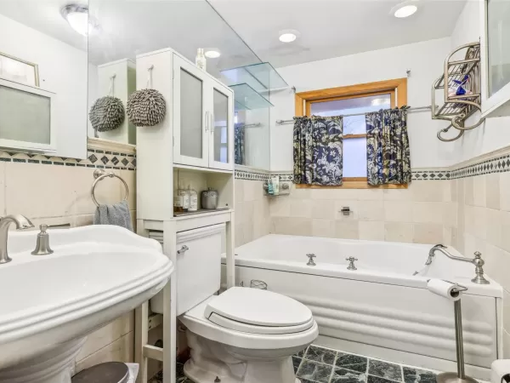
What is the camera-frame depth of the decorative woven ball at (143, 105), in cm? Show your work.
Edges: (125, 108), (166, 108)
Actual span across the view ≈ 18.0 cm
Span in the image = 166 - 125 = 41 px
Focal length ≈ 290 px
Depth = focal length * actual span / span in the image = 290 * 18.0 / 41 = 127.3 cm
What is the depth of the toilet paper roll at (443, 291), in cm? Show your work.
Edges: (427, 281), (460, 295)
Actual span across the view ≈ 17.8 cm
Span in the image = sqrt((460 - 427)^2 + (295 - 281)^2) = 36 px
Depth = focal length * actual span / span in the image = 290 * 17.8 / 36 = 143.4 cm
